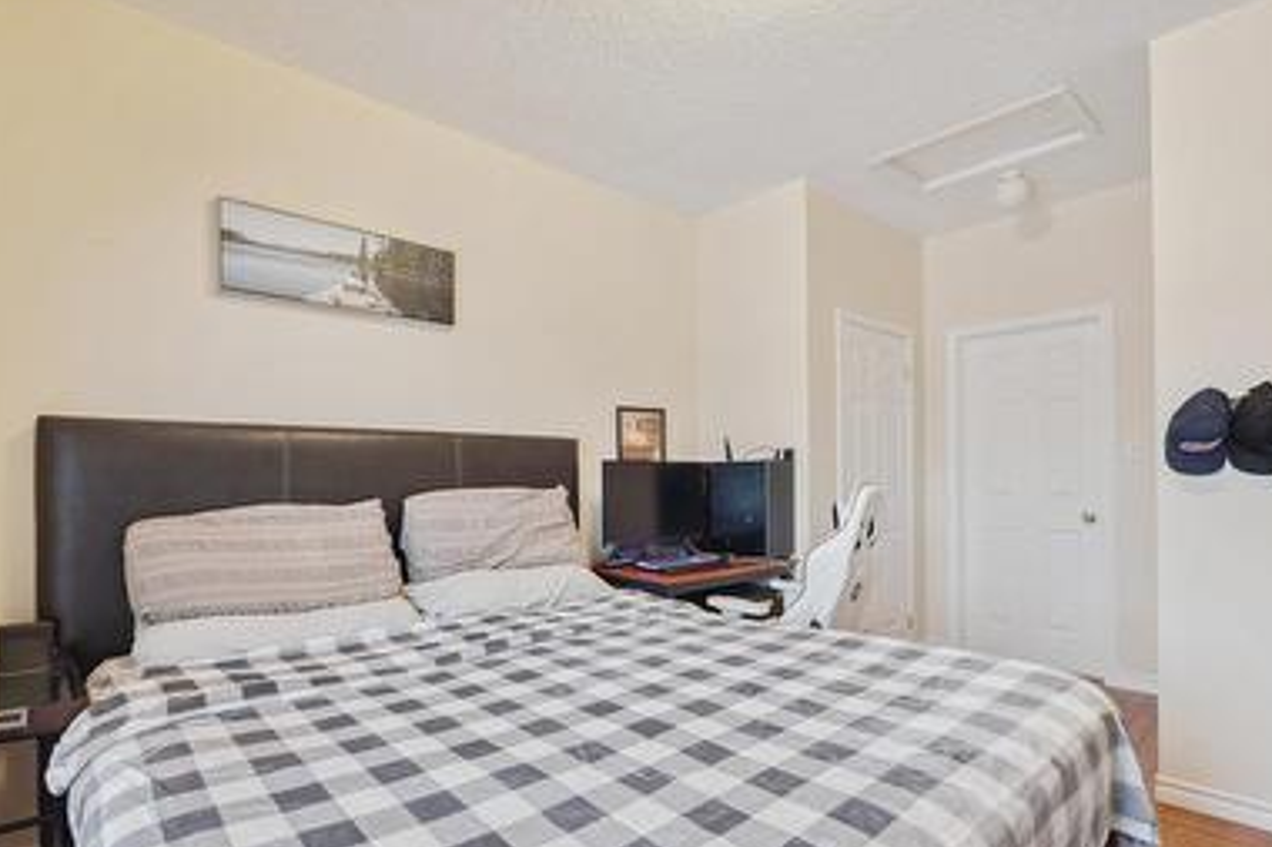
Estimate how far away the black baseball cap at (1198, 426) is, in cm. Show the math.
Edge pixels: (1202, 388), (1202, 476)
True span ≈ 28.4 cm
Span in pixels = 476 − 388 = 88 px
Focal length ≈ 680 px
Depth = focal length × true span / span in pixels = 680 × 28.4 / 88 = 219.5 cm
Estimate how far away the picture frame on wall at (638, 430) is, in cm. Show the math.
Edge pixels: (641, 406), (641, 461)
True span ≈ 28.5 cm
Span in pixels = 461 − 406 = 55 px
Depth = focal length × true span / span in pixels = 680 × 28.5 / 55 = 352.4 cm
